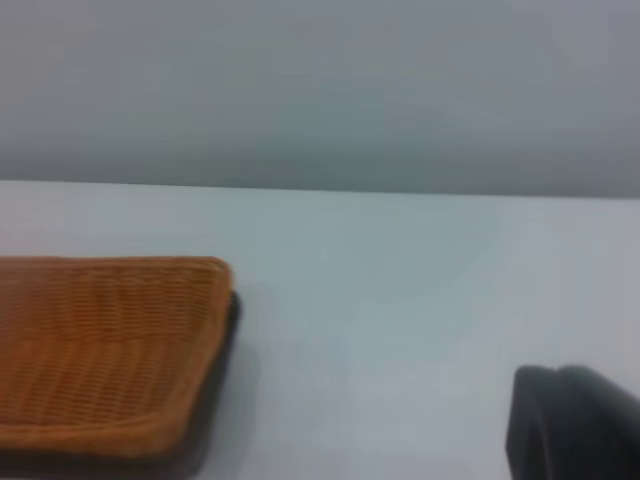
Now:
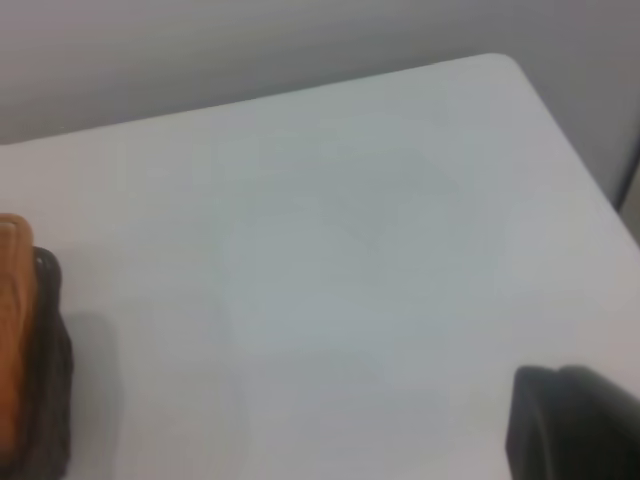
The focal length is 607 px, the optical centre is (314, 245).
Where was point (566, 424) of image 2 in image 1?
on the gripper
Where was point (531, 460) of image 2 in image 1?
on the gripper
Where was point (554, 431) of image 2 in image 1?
on the gripper
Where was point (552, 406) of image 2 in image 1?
on the gripper
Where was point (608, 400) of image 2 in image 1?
on the gripper
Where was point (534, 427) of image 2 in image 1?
on the gripper
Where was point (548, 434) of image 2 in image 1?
on the gripper
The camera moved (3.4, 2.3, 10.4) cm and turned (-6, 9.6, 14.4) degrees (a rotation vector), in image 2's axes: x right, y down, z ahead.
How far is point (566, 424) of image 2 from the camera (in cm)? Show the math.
Match in image 1: it moves with the camera, so can't triangulate
Estimated depth: about 9.7 cm
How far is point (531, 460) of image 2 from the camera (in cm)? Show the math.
Match in image 1: it moves with the camera, so can't triangulate
Estimated depth: about 10.9 cm
